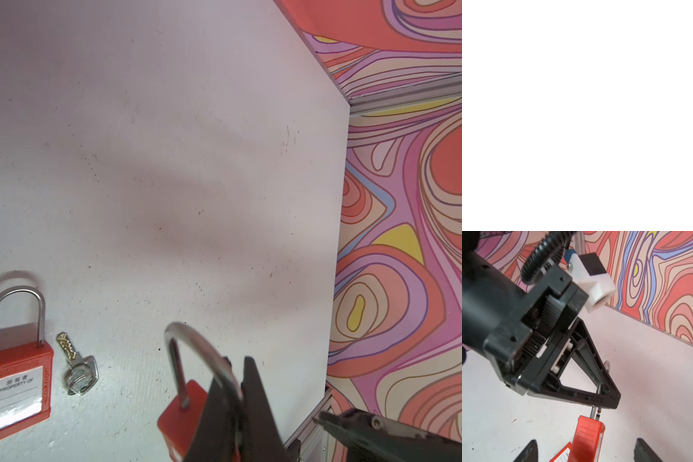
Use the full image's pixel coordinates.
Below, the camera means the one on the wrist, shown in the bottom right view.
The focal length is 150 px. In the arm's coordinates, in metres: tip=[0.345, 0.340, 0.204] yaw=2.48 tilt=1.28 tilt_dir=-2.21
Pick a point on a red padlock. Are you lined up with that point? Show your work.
Red padlock: at (587, 455)
Going straight down, the gripper lands at: (585, 459)
Error right in the picture ≈ 0.002 m
Error up in the picture ≈ 0.003 m
Picture right, in the arm's axes = (cos(yaw), sin(yaw)) = (cos(2.48), sin(2.48)) = (-0.789, 0.614)
Picture up, in the arm's axes = (-sin(yaw), cos(yaw)) = (-0.614, -0.789)
Move = error right · picture right + error up · picture up = 0.002 · (-0.789, 0.614) + 0.003 · (-0.614, -0.789) = (-0.003, -0.001) m
New position = tip + move = (0.345, 0.340) + (-0.003, -0.001) = (0.342, 0.339) m
Length of the move = √((-0.003)² + (-0.001)²) = 0.003 m
Lined up (within 0.02 m)? 0.003 < 0.02, so yes
